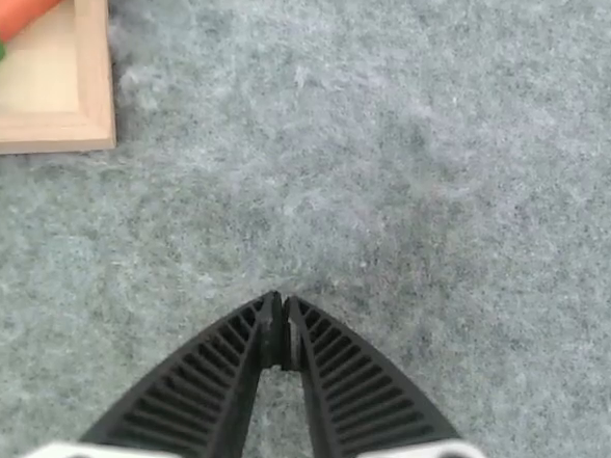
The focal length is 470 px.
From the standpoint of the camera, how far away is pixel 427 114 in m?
0.186

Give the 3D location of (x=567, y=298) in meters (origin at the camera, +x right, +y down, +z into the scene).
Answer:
(0.101, 0.027, 0.179)

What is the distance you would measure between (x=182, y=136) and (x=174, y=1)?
0.054 m

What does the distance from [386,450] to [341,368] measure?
24mm

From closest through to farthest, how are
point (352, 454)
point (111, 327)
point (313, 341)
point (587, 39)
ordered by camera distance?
point (352, 454)
point (313, 341)
point (111, 327)
point (587, 39)

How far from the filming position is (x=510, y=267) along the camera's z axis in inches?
6.96

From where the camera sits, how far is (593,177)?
199 mm

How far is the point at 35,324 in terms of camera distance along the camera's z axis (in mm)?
133

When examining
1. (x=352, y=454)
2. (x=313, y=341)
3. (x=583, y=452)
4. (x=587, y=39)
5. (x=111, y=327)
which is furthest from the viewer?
(x=587, y=39)

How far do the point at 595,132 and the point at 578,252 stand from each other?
6.0 cm

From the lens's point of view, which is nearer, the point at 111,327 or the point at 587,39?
the point at 111,327

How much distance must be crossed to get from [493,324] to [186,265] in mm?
110

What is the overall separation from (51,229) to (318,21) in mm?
123

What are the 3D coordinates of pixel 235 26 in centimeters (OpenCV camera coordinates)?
(-2.6, -7.5, 17.6)

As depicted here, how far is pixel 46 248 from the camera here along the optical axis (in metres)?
0.140

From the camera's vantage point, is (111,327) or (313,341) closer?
(313,341)

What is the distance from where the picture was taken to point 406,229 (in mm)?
170

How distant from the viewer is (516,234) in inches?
7.15

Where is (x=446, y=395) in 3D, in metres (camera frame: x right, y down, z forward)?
(0.048, 0.056, 0.157)

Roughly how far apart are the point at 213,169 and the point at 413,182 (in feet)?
0.242

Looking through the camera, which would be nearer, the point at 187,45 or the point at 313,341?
the point at 313,341

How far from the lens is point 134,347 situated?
0.138 meters

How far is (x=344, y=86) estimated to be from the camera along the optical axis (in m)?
0.180
